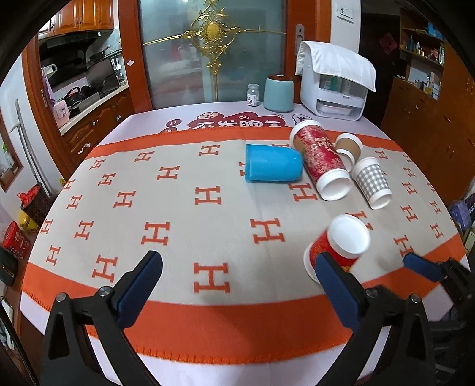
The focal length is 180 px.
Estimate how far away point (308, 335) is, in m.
0.165
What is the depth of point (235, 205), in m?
0.306
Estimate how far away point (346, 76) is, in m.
0.436
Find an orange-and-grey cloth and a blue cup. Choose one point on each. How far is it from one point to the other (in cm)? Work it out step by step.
Orange-and-grey cloth: pixel (234, 296), depth ≈ 20.6 cm
Blue cup: pixel (276, 164), depth ≈ 30.6 cm
Difference across the image ≈ 19.6 cm
Depth difference = 30.6 - 20.6 = 10.0 cm
Distance = √(difference across the image² + depth difference²) = √(19.6² + 10.0²) = 22.0 cm
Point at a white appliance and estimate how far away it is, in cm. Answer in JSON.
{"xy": [337, 77], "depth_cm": 48.5}
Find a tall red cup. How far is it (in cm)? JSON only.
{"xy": [325, 168], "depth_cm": 28.1}
